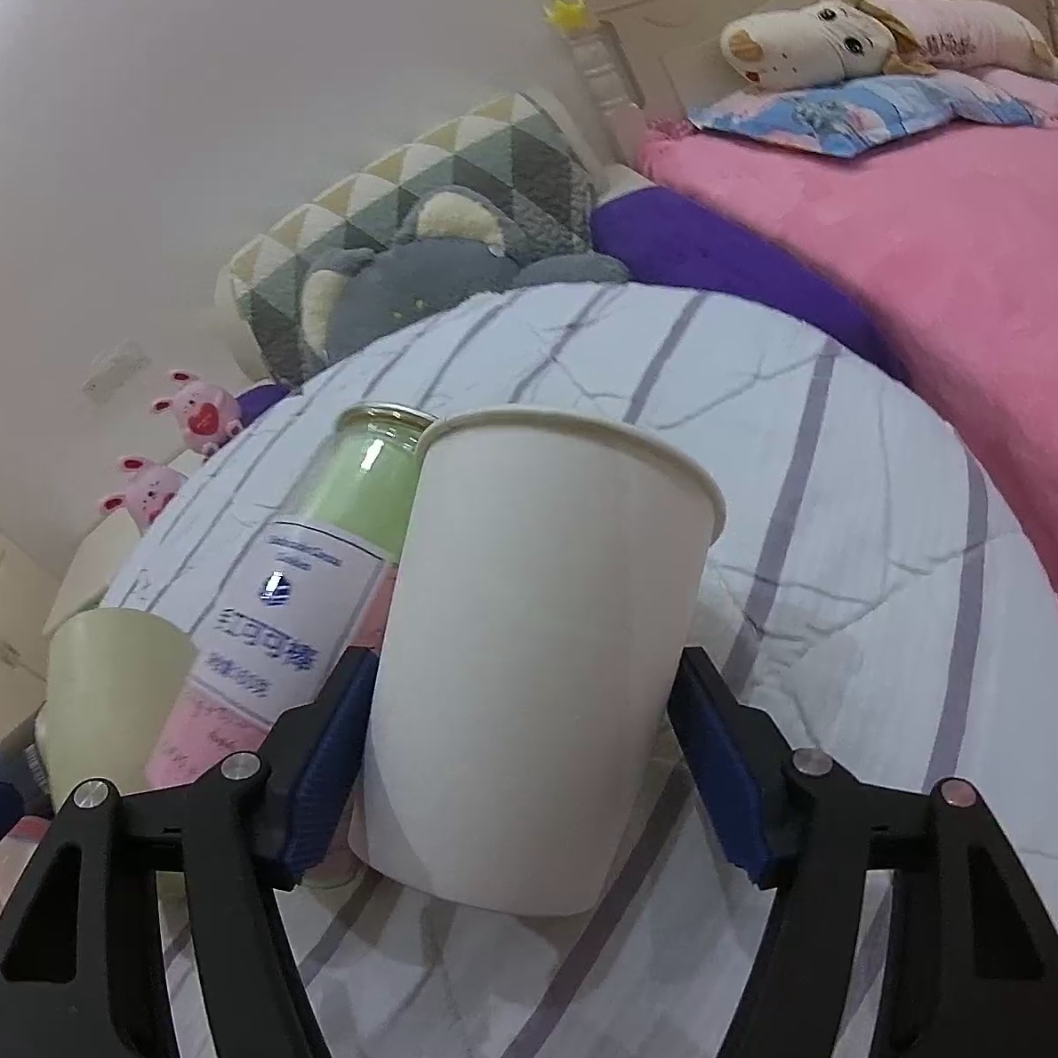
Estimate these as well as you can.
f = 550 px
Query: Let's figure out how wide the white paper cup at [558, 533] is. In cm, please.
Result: approx. 5 centimeters
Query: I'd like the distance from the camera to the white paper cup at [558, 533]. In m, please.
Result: approx. 0.09 meters
